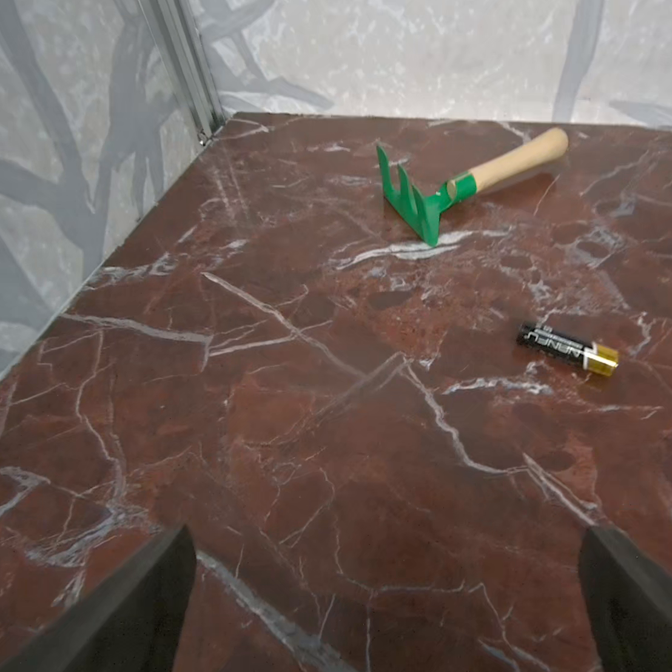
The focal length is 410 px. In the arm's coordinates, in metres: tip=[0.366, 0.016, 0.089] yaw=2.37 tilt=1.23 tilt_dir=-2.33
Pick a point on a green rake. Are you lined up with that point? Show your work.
Green rake: pixel (463, 188)
Where the gripper would land, going straight down: (393, 620)
Offset right in the picture ~ 0.057 m
Offset up in the picture ~ 0.245 m
Picture right, in the arm's axes = (cos(yaw), sin(yaw)) = (cos(2.37), sin(2.37)) = (-0.717, 0.697)
Picture up, in the arm's axes = (-sin(yaw), cos(yaw)) = (-0.697, -0.717)
Move = offset right * picture right + offset up * picture up = 0.057 * (-0.717, 0.697) + 0.245 * (-0.697, -0.717) = (-0.212, -0.136) m
Target = tip + move = (0.366, 0.016) + (-0.212, -0.136) = (0.154, -0.120) m
Length of the move = sqrt((-0.212)**2 + (-0.136)**2) = 0.252 m
Lined up (within 0.02 m)? 0.252 >= 0.02, so no
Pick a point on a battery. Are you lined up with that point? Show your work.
Battery: pixel (566, 346)
Where the gripper would land, going straight down: (393, 620)
Offset right in the picture ~ 0.093 m
Offset up in the picture ~ 0.108 m
Picture right, in the arm's axes = (cos(yaw), sin(yaw)) = (cos(2.37), sin(2.37)) = (-0.717, 0.697)
Picture up, in the arm's axes = (-sin(yaw), cos(yaw)) = (-0.697, -0.717)
Move = offset right * picture right + offset up * picture up = 0.093 * (-0.717, 0.697) + 0.108 * (-0.697, -0.717) = (-0.142, -0.013) m
Target = tip + move = (0.366, 0.016) + (-0.142, -0.013) = (0.224, 0.003) m
Length of the move = sqrt((-0.142)**2 + (-0.013)**2) = 0.143 m
Lined up (within 0.02 m)? 0.143 >= 0.02, so no
